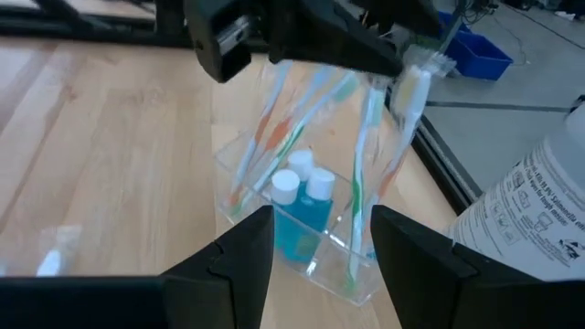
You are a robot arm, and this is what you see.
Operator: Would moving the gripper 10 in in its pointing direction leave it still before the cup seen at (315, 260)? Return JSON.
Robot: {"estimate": false}
